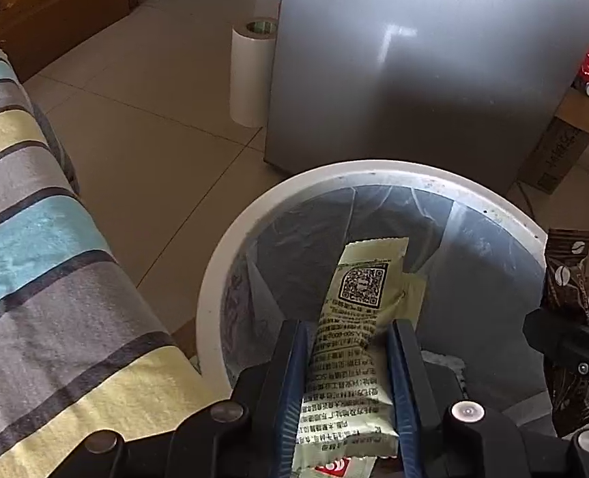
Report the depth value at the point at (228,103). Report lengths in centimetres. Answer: about 108.6 centimetres
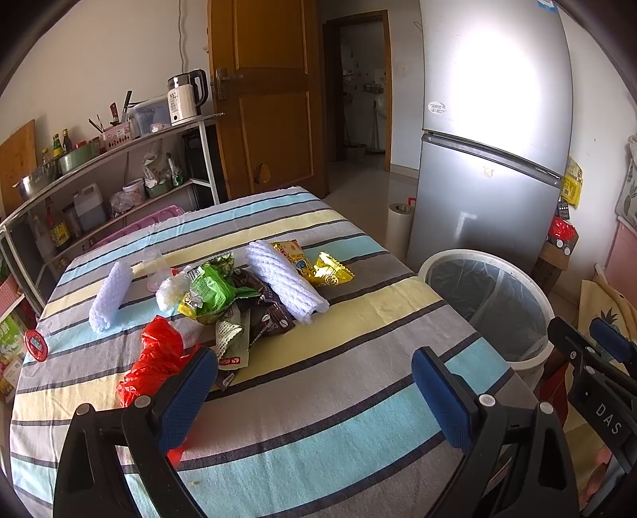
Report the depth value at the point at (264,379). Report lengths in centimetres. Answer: about 17.5 centimetres
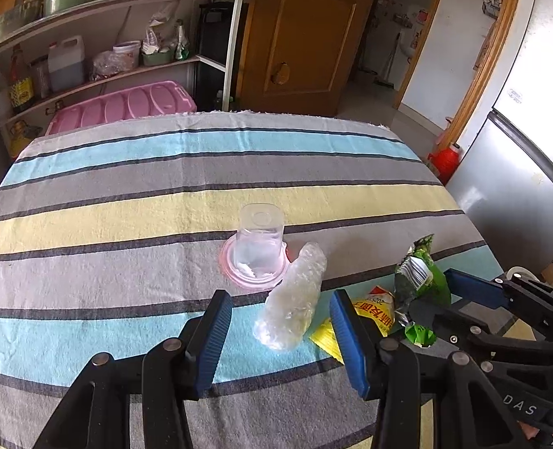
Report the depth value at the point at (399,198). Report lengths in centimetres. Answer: about 25.3 centimetres
